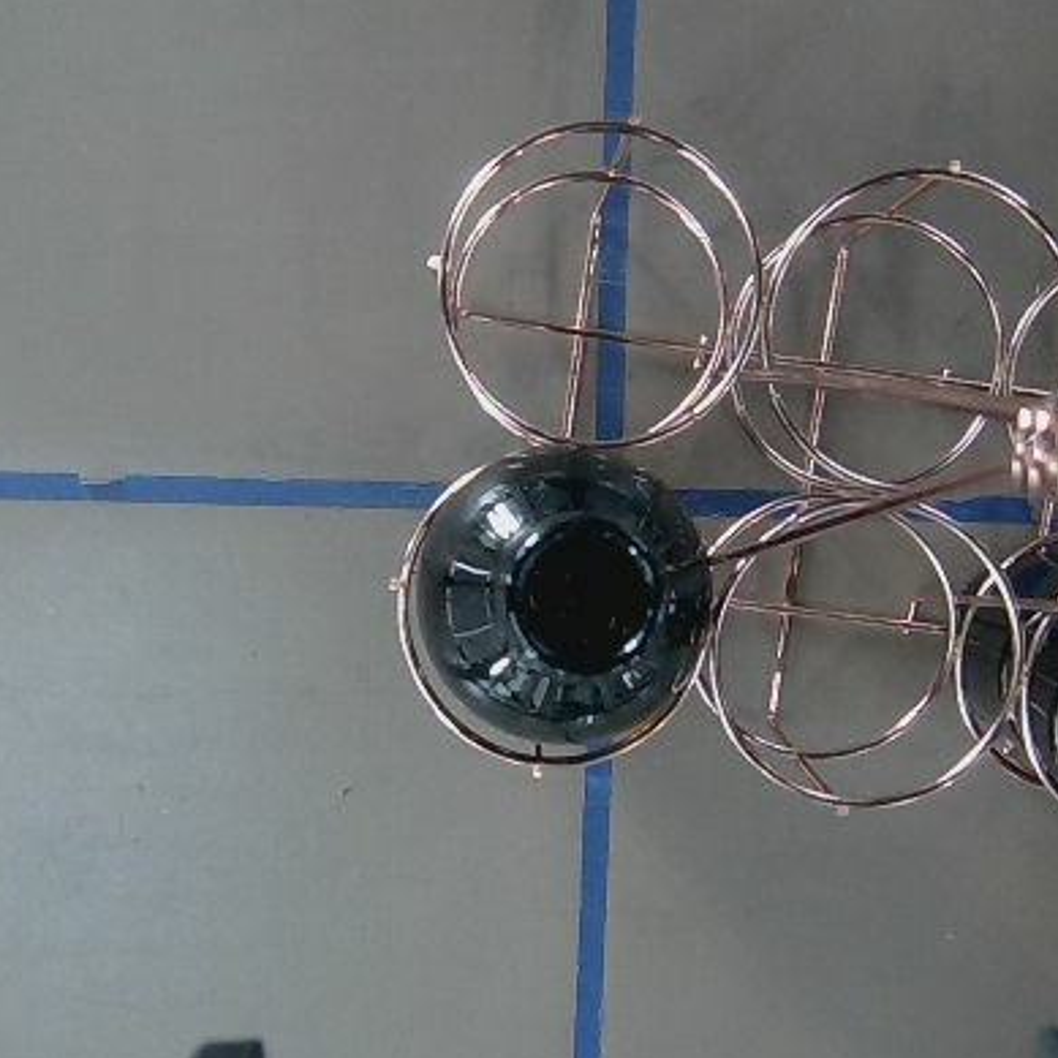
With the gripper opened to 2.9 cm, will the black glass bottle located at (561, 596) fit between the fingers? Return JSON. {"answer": false}
